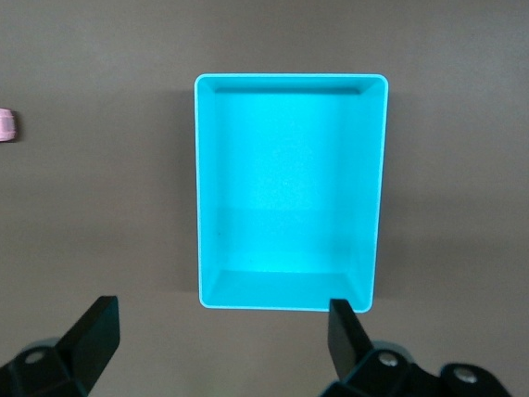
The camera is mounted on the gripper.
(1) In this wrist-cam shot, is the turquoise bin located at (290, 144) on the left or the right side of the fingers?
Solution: right
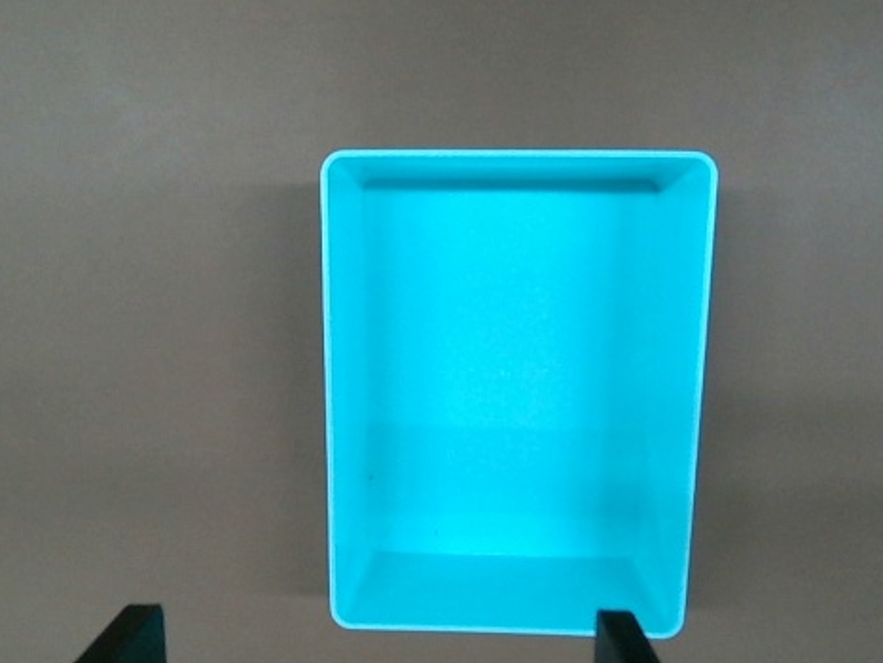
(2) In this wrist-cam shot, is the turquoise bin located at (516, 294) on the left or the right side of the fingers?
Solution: right
